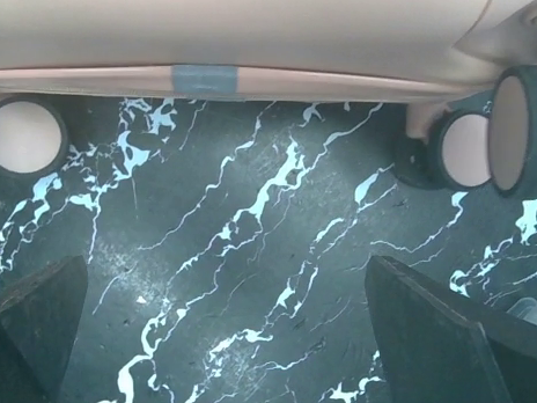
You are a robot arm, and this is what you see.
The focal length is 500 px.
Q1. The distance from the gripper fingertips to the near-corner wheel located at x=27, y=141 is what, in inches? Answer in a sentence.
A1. The near-corner wheel located at x=27, y=141 is 9.0 in away.

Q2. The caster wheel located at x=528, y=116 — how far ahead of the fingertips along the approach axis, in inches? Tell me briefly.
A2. Roughly 2.3 in ahead of the tips.

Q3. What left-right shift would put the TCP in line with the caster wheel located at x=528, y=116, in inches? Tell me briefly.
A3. Roughly 4.4 in right.

